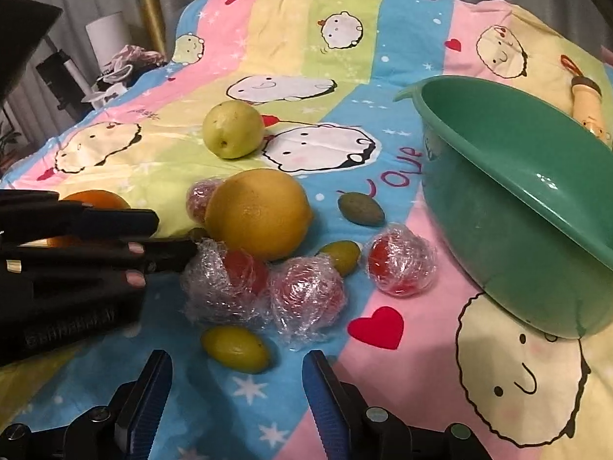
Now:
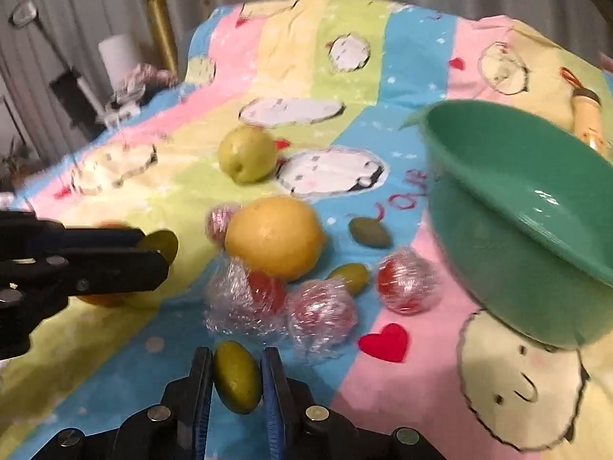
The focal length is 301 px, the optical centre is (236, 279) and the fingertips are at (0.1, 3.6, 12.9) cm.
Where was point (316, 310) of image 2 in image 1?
[301, 290]
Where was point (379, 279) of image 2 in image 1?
[371, 258]
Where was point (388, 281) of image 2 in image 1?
[381, 261]
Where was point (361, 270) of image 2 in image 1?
[351, 249]
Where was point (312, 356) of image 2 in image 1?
[298, 340]
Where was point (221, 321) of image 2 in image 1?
[199, 308]
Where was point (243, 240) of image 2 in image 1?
[225, 216]
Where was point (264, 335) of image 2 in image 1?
[247, 321]
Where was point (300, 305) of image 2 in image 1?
[284, 285]
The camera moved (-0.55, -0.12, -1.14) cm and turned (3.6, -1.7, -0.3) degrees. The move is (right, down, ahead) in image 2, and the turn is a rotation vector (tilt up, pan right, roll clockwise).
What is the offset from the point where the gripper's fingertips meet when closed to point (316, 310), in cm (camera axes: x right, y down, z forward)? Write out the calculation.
In image 1: (301, 290)
Lens distortion: small
Corrected for the turn = (301, 290) rotated by (-3.6, 1.7, 0.3) degrees = (311, 310)
Shift in x = 311 - 316 = -5 px, too small to triangulate
Estimated depth ≈ 13.3 cm
Right of the camera = (x - centre x) × depth / focal length = (316 - 236) × 13.3 / 301 = 3.5 cm
Down from the camera = (y - centre y) × depth / focal length = (310 - 279) × 13.3 / 301 = 1.4 cm
Offset = (right, down, depth) - fingertips = (3.5, 1.4, 13.3) - (0.1, 3.6, 12.9) = (3.4, -2.2, 0.4) cm
Between the fingers? no
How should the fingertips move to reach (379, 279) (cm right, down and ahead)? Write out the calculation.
In image 1: (371, 258)
Lens distortion: small
Corrected for the turn = (371, 258) rotated by (-3.6, 1.7, 0.3) degrees = (382, 278)
Shift in x = 382 - 379 = 3 px, too small to triangulate
Estimated depth ≈ 15.0 cm
Right of the camera ≈ 7.8 cm
Down from the camera ≈ 0.0 cm
Offset = (right, down, depth) - fingertips = (7.8, 0.0, 15.0) - (0.1, 3.6, 12.9) = (7.7, -3.6, 2.1) cm
Between the fingers? no
